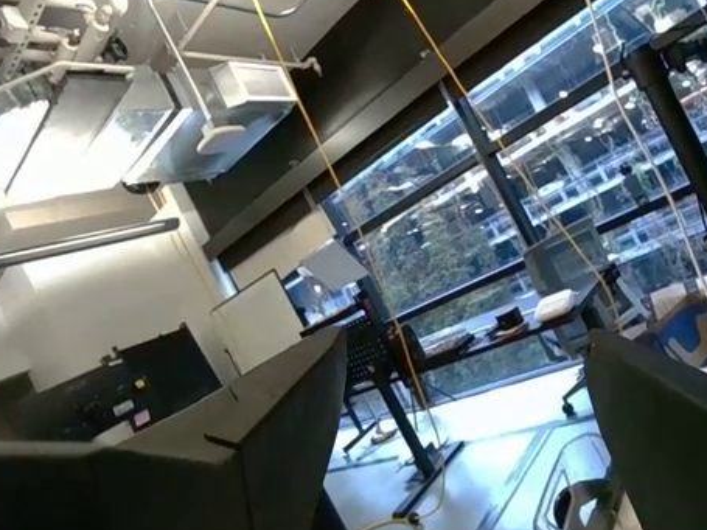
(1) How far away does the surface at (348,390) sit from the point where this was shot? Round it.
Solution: 2.5 m
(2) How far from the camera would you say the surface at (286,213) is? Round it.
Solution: 4.0 m
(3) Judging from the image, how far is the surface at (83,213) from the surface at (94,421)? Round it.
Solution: 1.9 m
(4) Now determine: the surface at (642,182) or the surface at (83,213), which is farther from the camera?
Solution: the surface at (83,213)
